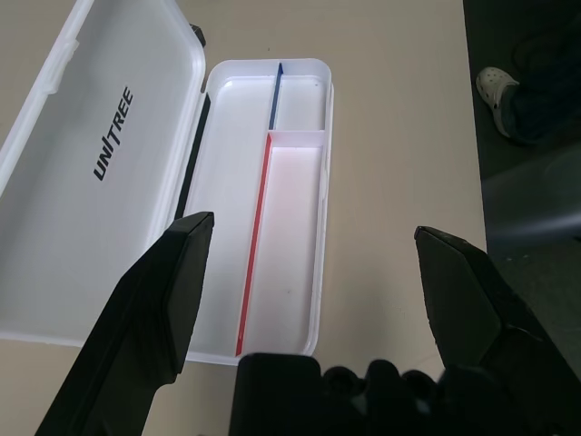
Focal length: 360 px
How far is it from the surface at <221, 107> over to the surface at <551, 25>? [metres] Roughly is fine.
1.49 metres.
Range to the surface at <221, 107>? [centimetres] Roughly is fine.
25 centimetres.
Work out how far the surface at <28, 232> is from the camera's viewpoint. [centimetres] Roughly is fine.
13 centimetres.
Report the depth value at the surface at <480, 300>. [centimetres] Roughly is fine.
8 centimetres.
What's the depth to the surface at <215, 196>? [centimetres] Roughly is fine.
22 centimetres.
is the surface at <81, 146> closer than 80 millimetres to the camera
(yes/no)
No.
